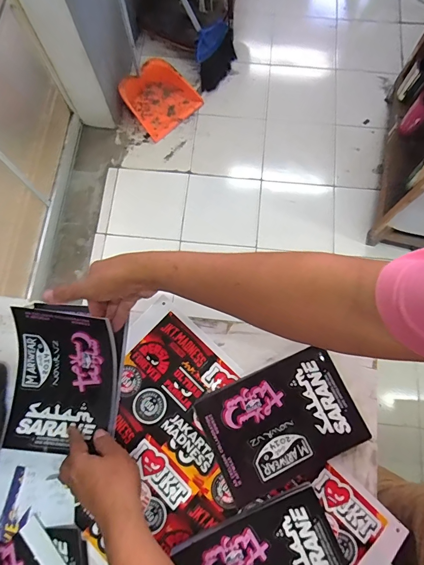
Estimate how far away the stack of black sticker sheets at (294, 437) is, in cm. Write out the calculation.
Edges: (214, 454), (348, 391)
True span ~ 21.4 cm
Span in pixels = sqrt((348 - 214)**2 + (454 - 391)**2) = 148 px
Focal length ~ 350 px
Depth = focal length * true span / span in pixels = 350 * 21.4 / 148 = 50.6 cm
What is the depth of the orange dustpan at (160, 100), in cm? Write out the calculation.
Edges: (142, 65), (186, 119)
True span ~ 30.4 cm
Span in pixels = sqrt((186 - 142)**2 + (119 - 65)**2) = 70 px
Depth = focal length * true span / span in pixels = 350 * 30.4 / 70 = 152.0 cm
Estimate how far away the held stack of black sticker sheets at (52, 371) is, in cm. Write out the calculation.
Edges: (57, 312), (57, 454)
True span ~ 20.2 cm
Span in pixels = 454 - 312 = 142 px
Depth = focal length * true span / span in pixels = 350 * 20.2 / 142 = 49.8 cm
